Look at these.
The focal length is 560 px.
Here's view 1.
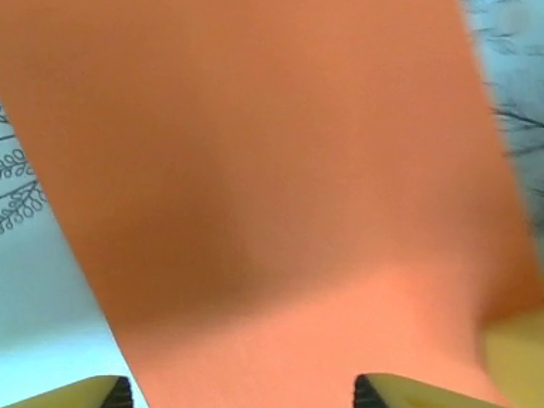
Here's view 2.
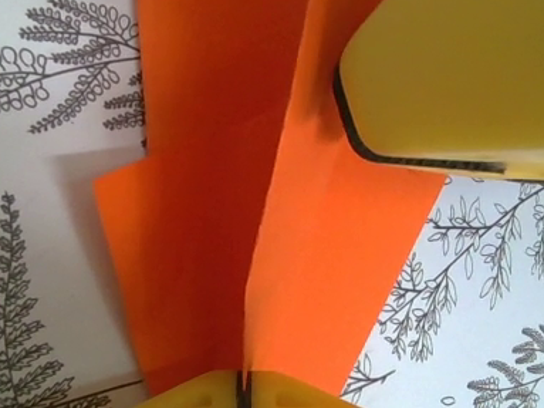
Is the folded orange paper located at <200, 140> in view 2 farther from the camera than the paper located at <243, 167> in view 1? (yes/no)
No
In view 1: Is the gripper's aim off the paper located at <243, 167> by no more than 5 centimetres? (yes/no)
Yes
